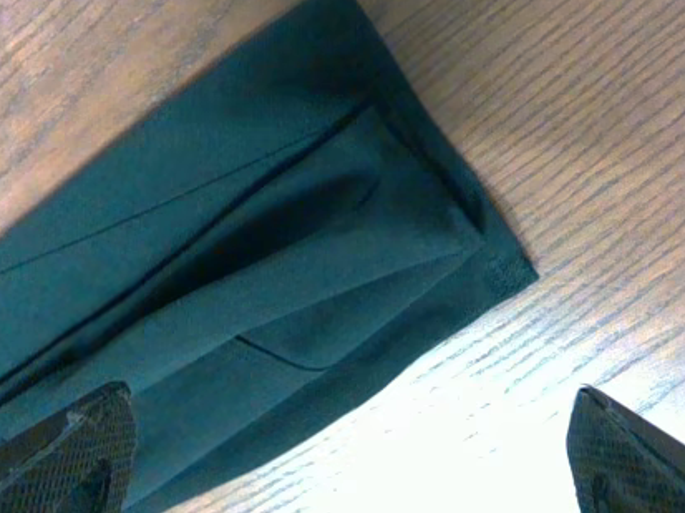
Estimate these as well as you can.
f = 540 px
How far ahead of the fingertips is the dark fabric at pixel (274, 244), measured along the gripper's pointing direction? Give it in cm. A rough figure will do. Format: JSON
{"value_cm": 11}

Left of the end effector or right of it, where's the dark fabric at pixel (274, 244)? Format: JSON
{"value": "left"}

